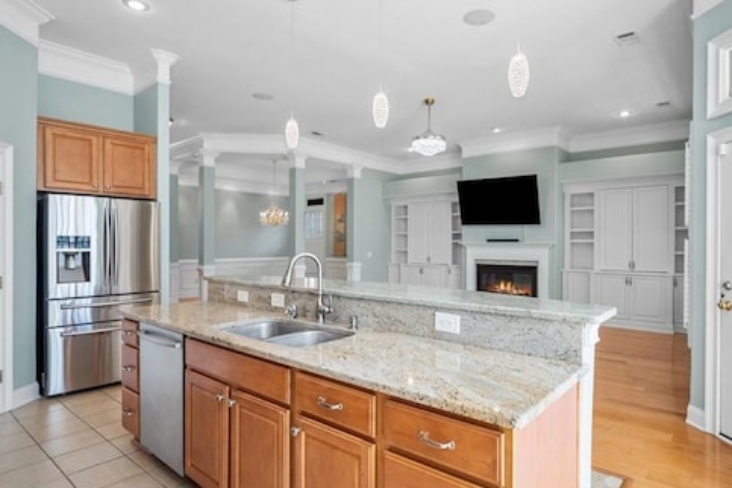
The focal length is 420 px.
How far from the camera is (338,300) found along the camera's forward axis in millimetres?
2396

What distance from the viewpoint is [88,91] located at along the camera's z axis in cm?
442

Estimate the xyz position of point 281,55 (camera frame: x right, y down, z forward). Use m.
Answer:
(-0.82, -1.87, 4.29)

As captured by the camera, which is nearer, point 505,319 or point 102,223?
point 505,319

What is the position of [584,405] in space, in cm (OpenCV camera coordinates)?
(81, 60, 149)

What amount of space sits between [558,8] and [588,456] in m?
3.19

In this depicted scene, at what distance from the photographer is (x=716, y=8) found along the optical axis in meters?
2.76

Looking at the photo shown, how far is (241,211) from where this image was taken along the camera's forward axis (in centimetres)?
1081

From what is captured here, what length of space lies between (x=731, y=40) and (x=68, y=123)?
17.1 ft

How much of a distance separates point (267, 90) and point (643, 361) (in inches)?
213

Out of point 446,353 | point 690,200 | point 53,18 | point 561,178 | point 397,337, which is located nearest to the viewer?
point 446,353

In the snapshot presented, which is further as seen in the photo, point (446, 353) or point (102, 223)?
point (102, 223)

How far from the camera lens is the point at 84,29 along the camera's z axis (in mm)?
3866

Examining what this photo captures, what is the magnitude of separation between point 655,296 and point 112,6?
7.27m

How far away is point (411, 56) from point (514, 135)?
3.34m

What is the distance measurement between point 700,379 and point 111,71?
5.90 m

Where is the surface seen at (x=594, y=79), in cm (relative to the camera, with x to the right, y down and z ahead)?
(254, -181, 448)

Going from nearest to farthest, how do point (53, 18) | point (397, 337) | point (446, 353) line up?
point (446, 353), point (397, 337), point (53, 18)

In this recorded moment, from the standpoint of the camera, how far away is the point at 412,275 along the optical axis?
352 inches

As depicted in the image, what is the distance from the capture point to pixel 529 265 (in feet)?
22.1

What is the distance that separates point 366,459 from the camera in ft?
4.62

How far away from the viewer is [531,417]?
1117 mm

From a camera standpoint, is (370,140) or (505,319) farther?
(370,140)
